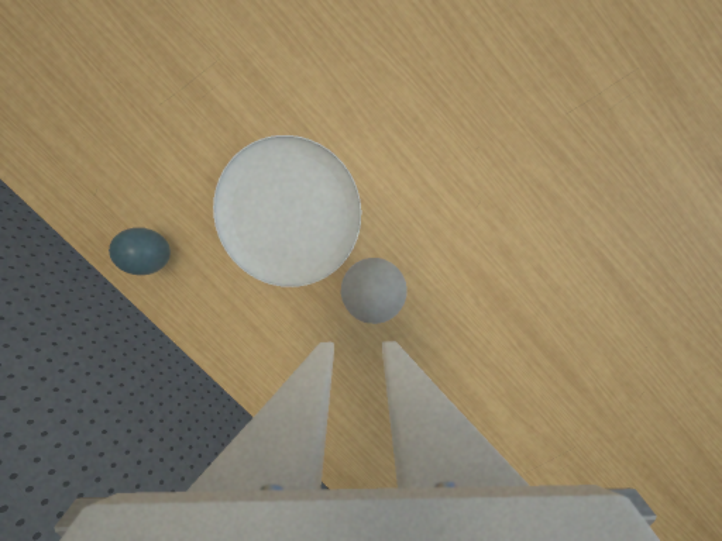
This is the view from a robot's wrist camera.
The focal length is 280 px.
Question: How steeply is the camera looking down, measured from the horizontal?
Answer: roughly 81 degrees

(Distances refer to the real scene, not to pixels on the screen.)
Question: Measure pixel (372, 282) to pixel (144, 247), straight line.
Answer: roughly 194 mm

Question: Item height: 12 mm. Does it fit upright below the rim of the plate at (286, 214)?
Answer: no

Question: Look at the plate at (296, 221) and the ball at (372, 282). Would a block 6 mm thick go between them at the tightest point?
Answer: yes

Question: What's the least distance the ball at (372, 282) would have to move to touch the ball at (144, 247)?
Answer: roughly 160 mm

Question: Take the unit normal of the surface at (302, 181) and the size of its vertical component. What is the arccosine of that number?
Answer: roughly 0 degrees

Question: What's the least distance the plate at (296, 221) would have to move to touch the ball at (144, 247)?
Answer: roughly 46 mm

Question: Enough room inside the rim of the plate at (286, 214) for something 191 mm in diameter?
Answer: no

